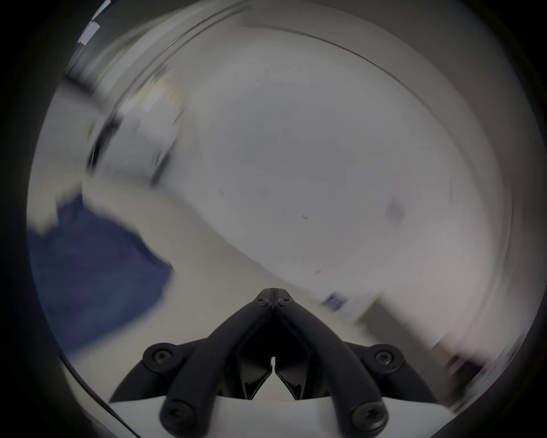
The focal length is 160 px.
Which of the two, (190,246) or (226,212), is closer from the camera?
(190,246)

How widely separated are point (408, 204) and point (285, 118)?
52.09 inches

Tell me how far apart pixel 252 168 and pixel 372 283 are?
4.497ft

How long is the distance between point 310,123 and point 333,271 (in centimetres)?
121.8

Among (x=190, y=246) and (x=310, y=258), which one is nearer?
(x=190, y=246)

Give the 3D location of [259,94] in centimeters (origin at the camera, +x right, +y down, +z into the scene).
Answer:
(-14.0, -117.7, 122.0)

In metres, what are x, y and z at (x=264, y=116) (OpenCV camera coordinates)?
(-0.084, -0.884, 1.210)

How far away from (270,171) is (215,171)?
1.452ft

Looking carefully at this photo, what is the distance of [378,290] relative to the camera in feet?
3.713

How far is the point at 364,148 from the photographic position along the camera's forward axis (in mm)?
1151

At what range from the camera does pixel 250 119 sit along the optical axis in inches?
47.91

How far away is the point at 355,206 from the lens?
1159 mm

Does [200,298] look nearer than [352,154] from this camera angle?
Yes

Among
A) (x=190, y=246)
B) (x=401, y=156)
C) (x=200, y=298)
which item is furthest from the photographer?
(x=401, y=156)

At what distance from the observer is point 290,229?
1177 millimetres

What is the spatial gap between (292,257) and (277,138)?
947mm

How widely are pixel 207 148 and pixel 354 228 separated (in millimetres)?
1383

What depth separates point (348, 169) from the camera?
116.4 cm

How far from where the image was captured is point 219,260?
0.746 metres

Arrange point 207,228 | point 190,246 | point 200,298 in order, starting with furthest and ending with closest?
point 207,228 > point 190,246 > point 200,298

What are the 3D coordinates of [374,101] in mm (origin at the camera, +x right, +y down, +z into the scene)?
(1026, -1206, 1138)

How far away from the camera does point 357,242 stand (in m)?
1.154

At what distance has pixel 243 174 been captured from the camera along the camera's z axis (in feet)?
3.958
